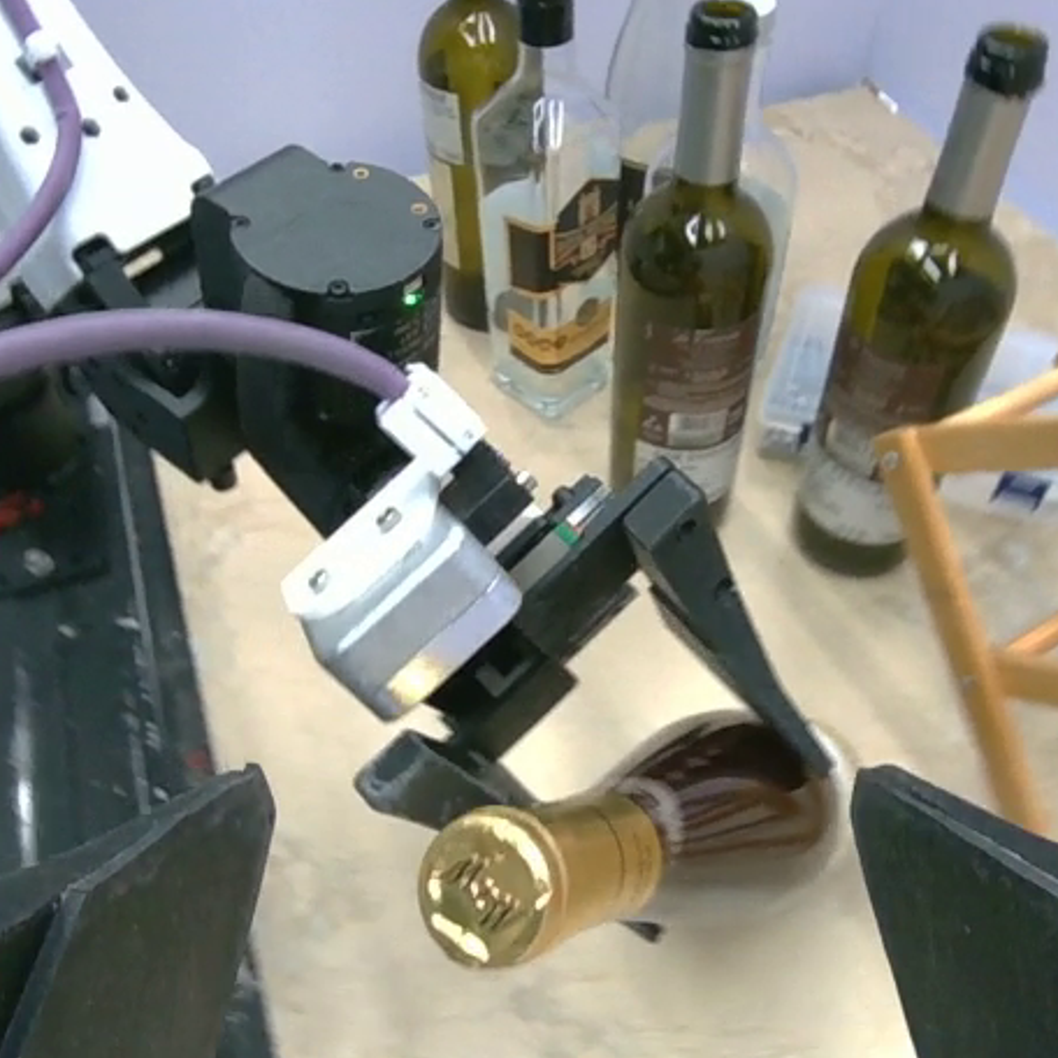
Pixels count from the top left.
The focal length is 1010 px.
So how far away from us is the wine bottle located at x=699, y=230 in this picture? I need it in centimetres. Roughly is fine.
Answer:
~45 centimetres.
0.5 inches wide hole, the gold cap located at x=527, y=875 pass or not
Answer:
No.
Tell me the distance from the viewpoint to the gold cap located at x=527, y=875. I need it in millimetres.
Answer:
~178 millimetres.
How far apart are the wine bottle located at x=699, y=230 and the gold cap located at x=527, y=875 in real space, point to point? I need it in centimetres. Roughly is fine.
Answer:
~34 centimetres.
